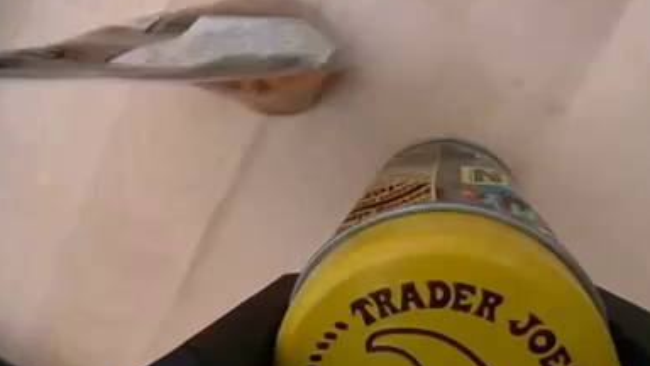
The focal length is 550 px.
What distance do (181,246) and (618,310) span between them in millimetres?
168

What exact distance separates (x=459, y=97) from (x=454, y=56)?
14 millimetres

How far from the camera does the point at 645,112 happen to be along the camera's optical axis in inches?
7.07

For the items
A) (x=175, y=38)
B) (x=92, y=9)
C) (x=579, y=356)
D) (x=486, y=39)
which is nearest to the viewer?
(x=579, y=356)

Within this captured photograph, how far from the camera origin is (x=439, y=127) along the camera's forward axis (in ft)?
0.631

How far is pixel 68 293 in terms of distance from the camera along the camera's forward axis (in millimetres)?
227

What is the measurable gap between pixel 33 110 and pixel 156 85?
0.163 feet

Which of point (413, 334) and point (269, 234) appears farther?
point (269, 234)

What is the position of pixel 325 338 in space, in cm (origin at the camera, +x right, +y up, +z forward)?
(0.0, -1.9, 6.7)

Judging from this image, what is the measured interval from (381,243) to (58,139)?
0.187 m

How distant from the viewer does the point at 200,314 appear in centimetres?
21.8

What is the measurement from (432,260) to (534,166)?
0.463 feet

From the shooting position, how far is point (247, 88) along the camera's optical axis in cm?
19.3

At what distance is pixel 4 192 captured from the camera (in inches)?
8.84

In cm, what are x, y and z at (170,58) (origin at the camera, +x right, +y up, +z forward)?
(-3.1, 2.5, 11.5)

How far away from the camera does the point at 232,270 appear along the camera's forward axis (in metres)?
0.213

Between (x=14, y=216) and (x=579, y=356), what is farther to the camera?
(x=14, y=216)

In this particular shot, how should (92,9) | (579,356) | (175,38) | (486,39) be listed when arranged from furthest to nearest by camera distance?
(92,9)
(486,39)
(175,38)
(579,356)

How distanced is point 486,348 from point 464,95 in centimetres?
14.0

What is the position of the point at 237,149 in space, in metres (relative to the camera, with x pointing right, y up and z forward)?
(-0.031, 0.012, 0.206)

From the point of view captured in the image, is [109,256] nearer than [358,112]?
No

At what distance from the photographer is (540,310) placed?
60mm

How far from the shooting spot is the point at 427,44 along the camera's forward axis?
18.9cm
